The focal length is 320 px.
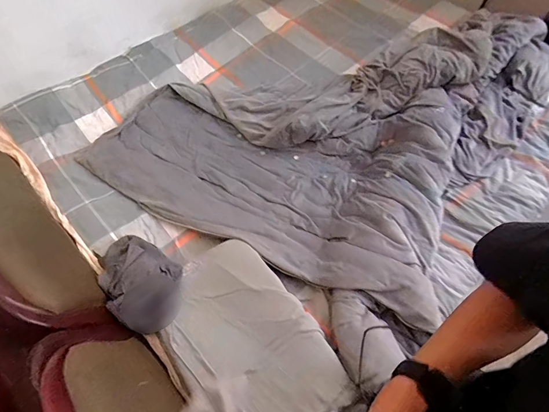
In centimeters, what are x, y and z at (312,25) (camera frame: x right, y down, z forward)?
(20.7, -98.5, 176.7)

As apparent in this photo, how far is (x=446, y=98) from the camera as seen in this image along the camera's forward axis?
126.8 centimetres

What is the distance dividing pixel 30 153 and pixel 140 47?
0.69 m

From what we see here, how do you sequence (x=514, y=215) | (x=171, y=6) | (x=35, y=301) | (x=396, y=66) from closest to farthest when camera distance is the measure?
1. (x=35, y=301)
2. (x=514, y=215)
3. (x=396, y=66)
4. (x=171, y=6)

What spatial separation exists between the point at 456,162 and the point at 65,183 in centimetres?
140.2

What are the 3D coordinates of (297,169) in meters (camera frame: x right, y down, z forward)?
(0.089, -0.137, 1.222)

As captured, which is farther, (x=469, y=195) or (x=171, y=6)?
(x=171, y=6)

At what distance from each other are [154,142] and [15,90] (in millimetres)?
636

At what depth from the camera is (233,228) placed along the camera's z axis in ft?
3.51

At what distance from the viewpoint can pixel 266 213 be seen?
3.689 ft

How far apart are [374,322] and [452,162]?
2.103ft

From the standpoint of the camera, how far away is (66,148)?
1.28 meters

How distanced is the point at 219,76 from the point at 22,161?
0.87 m

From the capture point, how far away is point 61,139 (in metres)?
1.28

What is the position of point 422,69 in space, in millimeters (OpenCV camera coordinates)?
(569, -524, 1244)

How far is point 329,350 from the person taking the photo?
85.9cm

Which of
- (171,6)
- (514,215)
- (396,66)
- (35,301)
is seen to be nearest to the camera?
(35,301)

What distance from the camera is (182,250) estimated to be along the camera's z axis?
1.09 metres

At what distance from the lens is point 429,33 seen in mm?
1437

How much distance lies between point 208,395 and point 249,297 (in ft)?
1.05

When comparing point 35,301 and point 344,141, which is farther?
point 344,141

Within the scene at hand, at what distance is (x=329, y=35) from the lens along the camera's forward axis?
169.8 cm

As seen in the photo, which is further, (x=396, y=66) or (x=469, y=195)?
(x=396, y=66)
